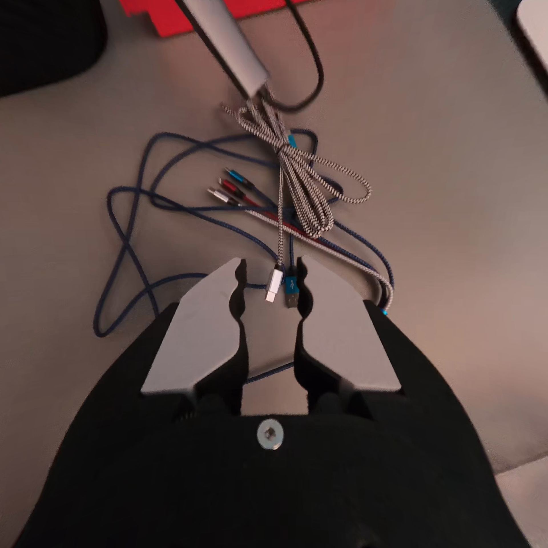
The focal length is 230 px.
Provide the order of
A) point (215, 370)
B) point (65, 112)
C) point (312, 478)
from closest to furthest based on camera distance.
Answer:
point (312, 478), point (215, 370), point (65, 112)

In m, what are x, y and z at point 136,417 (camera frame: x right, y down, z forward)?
(-0.034, 0.035, 0.057)

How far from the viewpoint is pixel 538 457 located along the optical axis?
7.13 inches

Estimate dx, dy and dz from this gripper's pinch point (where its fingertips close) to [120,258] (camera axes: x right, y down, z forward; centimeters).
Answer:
(-13.0, -0.6, 5.1)

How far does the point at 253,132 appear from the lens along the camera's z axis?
0.194 m

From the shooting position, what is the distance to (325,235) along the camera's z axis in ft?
0.677

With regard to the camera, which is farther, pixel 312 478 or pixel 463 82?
pixel 463 82

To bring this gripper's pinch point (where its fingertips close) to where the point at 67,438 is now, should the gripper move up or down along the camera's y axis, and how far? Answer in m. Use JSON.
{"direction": "down", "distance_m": 0.045}

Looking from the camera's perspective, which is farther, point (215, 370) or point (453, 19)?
point (453, 19)

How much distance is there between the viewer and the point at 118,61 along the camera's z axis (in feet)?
0.754

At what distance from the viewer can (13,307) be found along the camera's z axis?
197mm

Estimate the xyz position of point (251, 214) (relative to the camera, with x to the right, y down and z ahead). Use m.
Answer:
(-0.020, -0.053, 0.202)

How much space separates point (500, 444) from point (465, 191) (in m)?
0.213

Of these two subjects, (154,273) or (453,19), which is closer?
(154,273)

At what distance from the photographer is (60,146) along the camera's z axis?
21.7cm

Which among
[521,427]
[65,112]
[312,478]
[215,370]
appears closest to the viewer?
[312,478]

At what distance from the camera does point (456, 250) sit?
205 millimetres

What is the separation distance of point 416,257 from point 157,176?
24.4 cm

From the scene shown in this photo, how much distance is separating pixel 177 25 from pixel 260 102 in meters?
0.117

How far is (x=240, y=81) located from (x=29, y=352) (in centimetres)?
26.3

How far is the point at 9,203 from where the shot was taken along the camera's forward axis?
0.687ft

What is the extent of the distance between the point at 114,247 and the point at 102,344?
8.4cm

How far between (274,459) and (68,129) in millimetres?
315

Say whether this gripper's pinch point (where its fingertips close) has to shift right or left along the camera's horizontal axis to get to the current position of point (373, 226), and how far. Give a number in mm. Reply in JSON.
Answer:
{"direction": "right", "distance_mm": 91}

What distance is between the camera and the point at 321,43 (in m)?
0.233

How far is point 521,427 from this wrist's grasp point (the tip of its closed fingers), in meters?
0.241

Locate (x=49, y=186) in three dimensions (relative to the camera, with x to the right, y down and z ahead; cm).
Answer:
(-20.7, -8.1, 21.2)
